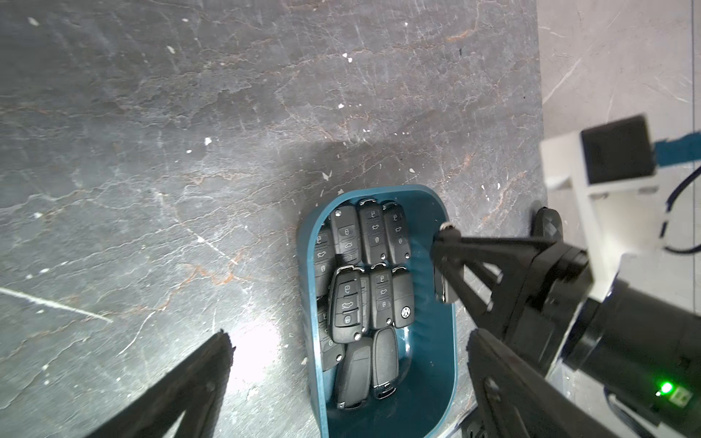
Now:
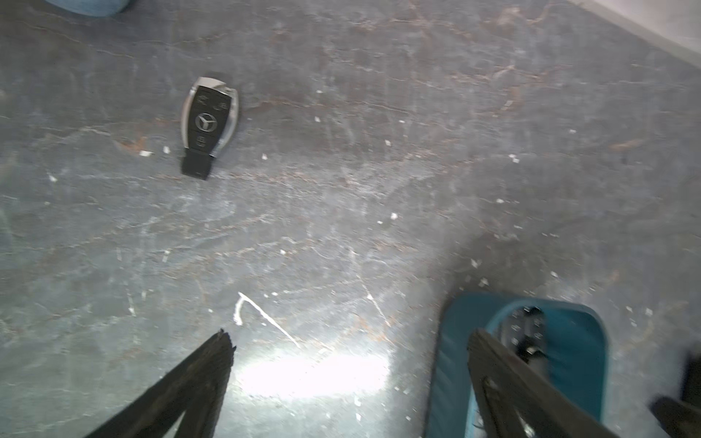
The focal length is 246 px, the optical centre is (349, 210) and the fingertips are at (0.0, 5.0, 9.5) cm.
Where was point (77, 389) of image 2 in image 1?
out of view
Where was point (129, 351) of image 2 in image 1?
out of view
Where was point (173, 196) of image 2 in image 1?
out of view
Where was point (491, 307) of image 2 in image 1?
[321, 208]
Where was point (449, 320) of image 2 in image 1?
[299, 237]
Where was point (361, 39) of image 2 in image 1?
out of view
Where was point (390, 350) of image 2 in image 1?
[245, 288]
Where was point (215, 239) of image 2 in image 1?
out of view
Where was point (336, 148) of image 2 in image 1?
[86, 63]
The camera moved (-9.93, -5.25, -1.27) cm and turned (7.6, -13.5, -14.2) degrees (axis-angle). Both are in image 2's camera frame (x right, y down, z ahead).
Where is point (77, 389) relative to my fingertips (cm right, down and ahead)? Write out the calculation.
Match in image 1: out of view, so can't triangulate
Depth by eye ≈ 17.7 cm
Right of the camera ≈ -19.6 cm
Down from the camera ≈ 12.2 cm
Offset = (right, down, depth) − fingertips = (-19.6, 12.2, 17.7) − (0.0, 5.0, 9.5) = (-19.6, 7.2, 8.2) cm
Between the fingers? no
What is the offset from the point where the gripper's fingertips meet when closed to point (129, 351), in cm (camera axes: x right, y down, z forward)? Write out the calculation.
Match in image 1: out of view, so can't triangulate
Depth by eye ≈ 18.6 cm
Right of the camera ≈ -16.7 cm
Down from the camera ≈ 10.1 cm
Offset = (right, down, depth) − fingertips = (-16.7, 10.1, 18.6) − (0.0, 5.0, 9.5) = (-16.7, 5.1, 9.1) cm
Between the fingers? no
